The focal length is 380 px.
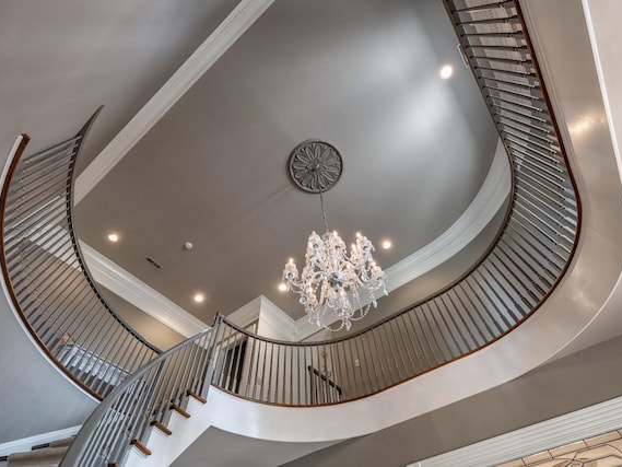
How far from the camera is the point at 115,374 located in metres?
4.80

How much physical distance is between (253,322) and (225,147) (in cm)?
344

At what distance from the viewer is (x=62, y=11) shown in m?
2.79

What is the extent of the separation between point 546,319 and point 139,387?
3.65 m

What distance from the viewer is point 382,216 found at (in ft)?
21.6

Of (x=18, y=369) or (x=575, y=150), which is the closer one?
(x=575, y=150)

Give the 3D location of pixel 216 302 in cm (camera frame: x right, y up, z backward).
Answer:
(-188, -138, -753)

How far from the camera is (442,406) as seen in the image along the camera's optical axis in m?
3.86

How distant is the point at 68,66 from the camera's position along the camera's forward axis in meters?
3.16

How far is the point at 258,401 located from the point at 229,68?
13.6ft

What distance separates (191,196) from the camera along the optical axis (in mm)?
6089

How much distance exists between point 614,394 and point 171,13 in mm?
5343

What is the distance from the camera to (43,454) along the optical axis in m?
2.92

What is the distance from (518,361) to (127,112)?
5.33 m

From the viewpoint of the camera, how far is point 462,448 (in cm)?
355

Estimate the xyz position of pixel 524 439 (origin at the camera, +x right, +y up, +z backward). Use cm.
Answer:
(189, -182, -333)

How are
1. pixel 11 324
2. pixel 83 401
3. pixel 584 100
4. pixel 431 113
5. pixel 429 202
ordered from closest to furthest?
pixel 584 100, pixel 11 324, pixel 83 401, pixel 431 113, pixel 429 202

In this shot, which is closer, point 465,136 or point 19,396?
point 19,396

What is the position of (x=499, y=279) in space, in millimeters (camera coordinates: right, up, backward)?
(2714, -663, -5433)

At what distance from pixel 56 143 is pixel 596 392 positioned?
5.38 m

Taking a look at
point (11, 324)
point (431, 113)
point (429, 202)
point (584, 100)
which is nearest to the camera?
point (584, 100)

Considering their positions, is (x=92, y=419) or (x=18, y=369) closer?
(x=92, y=419)

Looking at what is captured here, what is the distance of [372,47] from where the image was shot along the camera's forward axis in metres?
4.85
